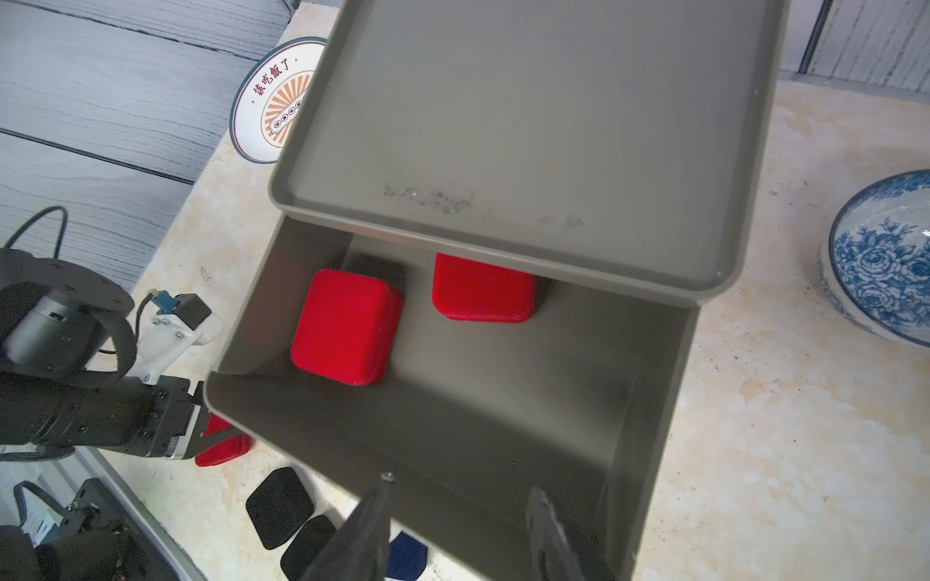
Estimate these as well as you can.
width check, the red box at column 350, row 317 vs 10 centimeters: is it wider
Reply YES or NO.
NO
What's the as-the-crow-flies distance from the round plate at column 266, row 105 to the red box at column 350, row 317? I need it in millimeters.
490 millimeters
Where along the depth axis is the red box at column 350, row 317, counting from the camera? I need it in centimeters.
18.1 centimeters
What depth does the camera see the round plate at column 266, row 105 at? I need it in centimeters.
49.6 centimeters
